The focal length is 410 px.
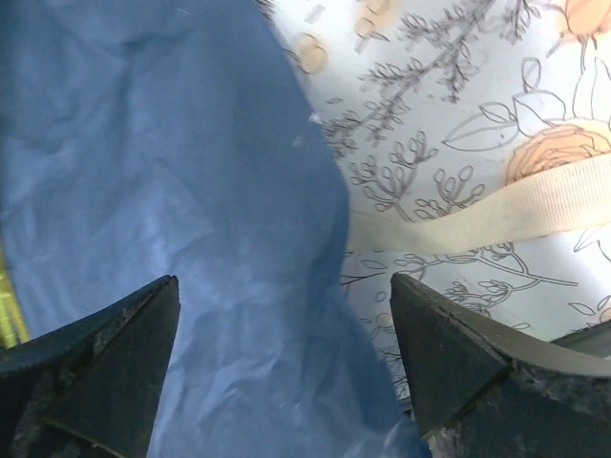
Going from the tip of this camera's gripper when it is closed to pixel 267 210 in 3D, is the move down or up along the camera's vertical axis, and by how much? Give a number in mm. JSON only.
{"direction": "up", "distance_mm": 29}

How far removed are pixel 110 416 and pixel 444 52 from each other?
0.15 m

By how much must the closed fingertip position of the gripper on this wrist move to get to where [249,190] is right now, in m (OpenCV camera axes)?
(-0.018, -0.038, 0.042)

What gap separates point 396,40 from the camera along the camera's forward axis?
0.15 m

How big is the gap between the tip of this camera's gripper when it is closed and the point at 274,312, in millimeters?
73

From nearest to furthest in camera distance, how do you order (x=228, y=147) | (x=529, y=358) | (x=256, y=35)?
(x=529, y=358) → (x=256, y=35) → (x=228, y=147)

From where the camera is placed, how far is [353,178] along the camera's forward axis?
17.6 cm

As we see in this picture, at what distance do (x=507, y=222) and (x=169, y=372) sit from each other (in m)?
0.21

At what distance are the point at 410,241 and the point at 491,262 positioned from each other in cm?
3.4

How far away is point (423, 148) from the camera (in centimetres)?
16.4

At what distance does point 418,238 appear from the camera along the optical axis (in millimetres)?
180

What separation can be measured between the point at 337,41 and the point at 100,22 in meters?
0.10

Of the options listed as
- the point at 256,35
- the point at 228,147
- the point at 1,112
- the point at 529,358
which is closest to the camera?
the point at 529,358

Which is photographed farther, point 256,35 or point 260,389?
point 260,389

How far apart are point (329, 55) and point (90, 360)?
13.2 cm

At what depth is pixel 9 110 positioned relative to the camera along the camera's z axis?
8.12 inches

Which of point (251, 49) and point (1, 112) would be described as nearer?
point (251, 49)

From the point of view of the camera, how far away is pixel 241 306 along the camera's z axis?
0.729 feet

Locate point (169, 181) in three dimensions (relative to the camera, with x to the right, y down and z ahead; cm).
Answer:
(-6.7, -2.3, 20.0)

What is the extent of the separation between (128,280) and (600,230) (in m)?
0.23

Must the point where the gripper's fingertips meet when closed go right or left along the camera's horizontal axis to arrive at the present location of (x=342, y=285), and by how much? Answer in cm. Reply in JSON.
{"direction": "right", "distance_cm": 2.5}

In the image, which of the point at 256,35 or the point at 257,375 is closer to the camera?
the point at 256,35

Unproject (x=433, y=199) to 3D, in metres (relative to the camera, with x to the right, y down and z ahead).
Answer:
(0.052, -0.012, 0.171)

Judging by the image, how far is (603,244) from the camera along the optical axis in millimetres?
161

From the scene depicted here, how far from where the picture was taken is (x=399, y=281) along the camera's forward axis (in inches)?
5.62

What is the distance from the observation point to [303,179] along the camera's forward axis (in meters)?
0.18

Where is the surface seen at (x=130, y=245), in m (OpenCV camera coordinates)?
(-0.098, 0.009, 0.226)
